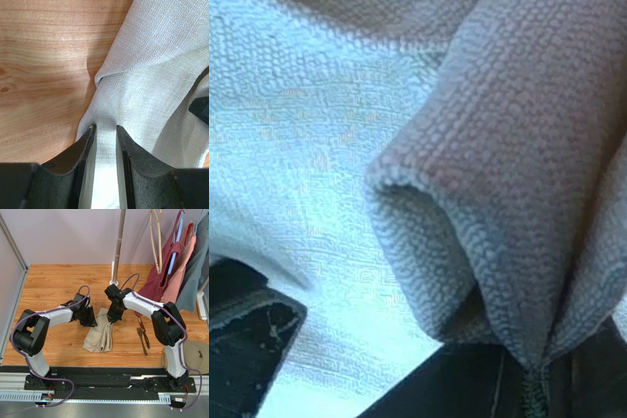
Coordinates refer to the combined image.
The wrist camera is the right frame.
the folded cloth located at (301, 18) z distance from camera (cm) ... 12.2
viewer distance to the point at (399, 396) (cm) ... 9.1
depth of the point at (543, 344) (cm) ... 10.4
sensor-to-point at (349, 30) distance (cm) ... 12.0
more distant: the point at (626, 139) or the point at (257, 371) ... point at (257, 371)
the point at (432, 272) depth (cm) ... 10.7
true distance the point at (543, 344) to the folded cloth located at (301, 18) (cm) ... 5.7
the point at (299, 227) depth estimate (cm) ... 18.1
